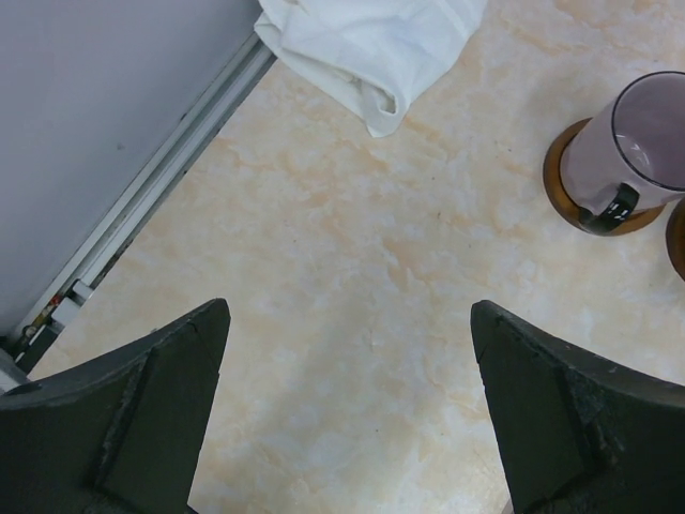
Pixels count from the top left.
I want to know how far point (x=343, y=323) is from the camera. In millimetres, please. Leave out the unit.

354

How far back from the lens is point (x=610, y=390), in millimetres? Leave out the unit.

71

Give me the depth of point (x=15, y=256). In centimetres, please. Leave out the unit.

33.5

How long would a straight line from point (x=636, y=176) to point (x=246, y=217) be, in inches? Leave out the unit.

11.8

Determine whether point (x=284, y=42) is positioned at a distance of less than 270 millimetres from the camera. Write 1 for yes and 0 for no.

0

